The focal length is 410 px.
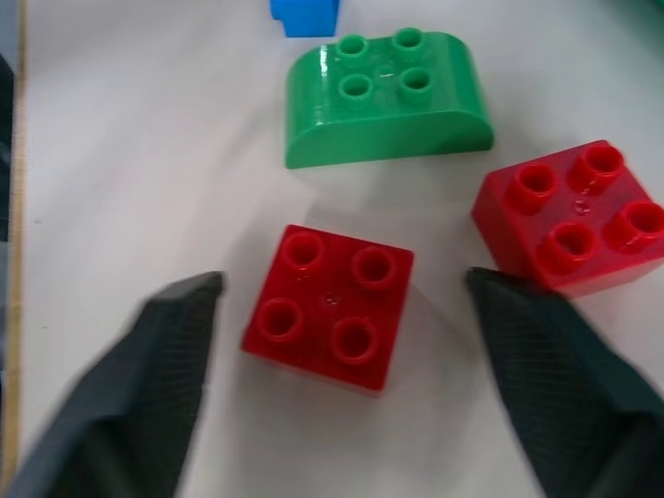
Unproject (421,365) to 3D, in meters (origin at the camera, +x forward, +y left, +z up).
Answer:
(0.095, -0.022, -0.028)

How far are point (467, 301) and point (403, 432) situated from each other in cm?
3.4

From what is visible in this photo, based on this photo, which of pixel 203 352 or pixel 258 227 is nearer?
pixel 203 352

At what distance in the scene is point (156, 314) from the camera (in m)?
0.072

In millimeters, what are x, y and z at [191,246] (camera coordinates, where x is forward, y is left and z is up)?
(116, 38, 0)

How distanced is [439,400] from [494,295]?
0.027 m

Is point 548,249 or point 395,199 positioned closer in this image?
point 548,249

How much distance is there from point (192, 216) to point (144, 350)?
0.062 m

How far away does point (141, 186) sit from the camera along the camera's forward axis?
12.7cm

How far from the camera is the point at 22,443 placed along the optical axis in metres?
0.097

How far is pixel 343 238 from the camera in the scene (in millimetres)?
97

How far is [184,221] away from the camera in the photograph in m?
0.120

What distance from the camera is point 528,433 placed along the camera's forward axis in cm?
7.3

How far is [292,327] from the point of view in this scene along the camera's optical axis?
0.286ft

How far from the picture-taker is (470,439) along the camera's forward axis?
0.088 metres

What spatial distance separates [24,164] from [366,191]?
0.370 feet

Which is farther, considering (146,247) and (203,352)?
(146,247)

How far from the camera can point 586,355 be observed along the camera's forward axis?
0.208 feet

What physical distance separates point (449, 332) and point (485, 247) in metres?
0.025

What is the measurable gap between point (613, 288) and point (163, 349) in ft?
0.333

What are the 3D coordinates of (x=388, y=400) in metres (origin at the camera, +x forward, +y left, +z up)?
(0.093, -0.014, -0.035)
